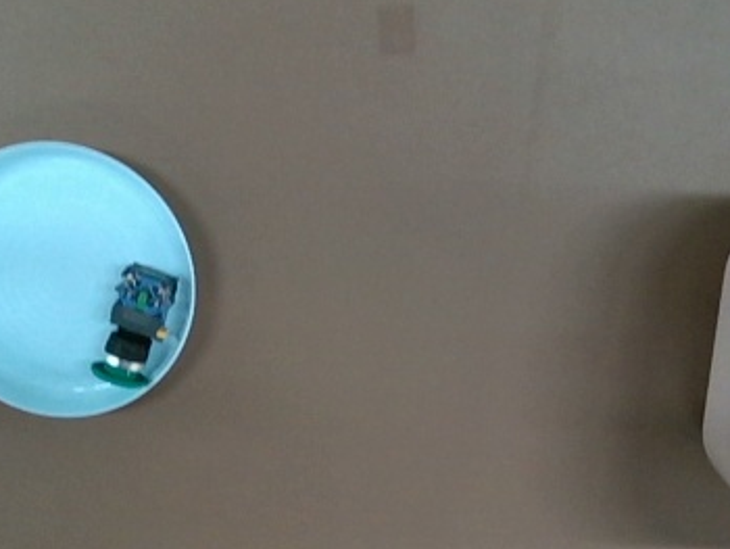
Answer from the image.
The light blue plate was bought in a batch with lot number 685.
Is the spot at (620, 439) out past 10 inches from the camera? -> yes
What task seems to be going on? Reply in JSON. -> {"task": "picking up the small part from the plate or placing it there"}
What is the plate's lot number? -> The plate's lot number is 685.
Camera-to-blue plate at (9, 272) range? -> around 21.3 inches
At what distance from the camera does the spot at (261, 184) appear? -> around 21.4 inches
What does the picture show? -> A light blue plate holding a small blue, black and green switch-like part sits on a brown surface, with part of a pale object at the right edge.
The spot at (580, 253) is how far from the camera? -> around 22.0 inches
